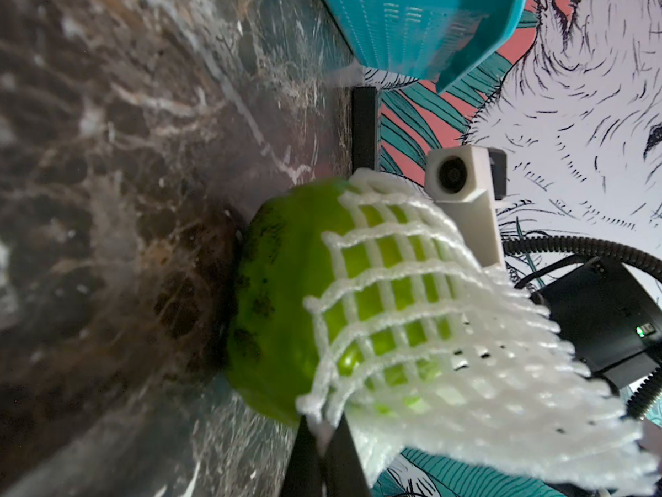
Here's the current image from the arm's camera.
Please verify whether the lens is less than 0.05 m from the surface at (x=270, y=364).
=> no
Does the camera see the surface at (x=211, y=270) from a shorter distance than the surface at (x=262, y=77)?
=> yes
I'd like to know which is nearer the camera: the surface at (x=441, y=188) or the surface at (x=101, y=447).
=> surface at (x=101, y=447)
Say the depth of the surface at (x=157, y=424). [metres] No need to be exact.
=> 0.09
